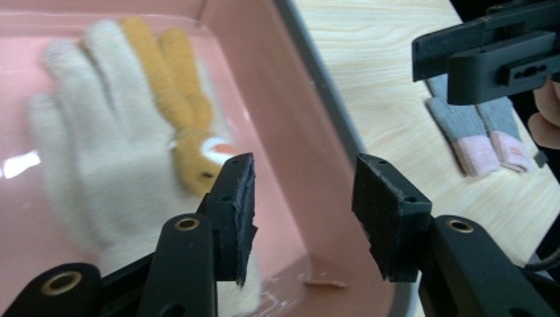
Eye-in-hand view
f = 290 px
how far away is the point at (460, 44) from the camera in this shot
16.0 cm.
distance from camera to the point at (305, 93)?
18.6 cm.
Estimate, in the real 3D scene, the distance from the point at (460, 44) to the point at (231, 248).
16.9 cm.
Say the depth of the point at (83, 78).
16.3 cm.
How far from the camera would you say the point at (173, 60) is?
20.0 cm.
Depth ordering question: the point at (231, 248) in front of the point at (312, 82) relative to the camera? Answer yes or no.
Yes.
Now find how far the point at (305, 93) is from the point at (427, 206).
13.0 cm.
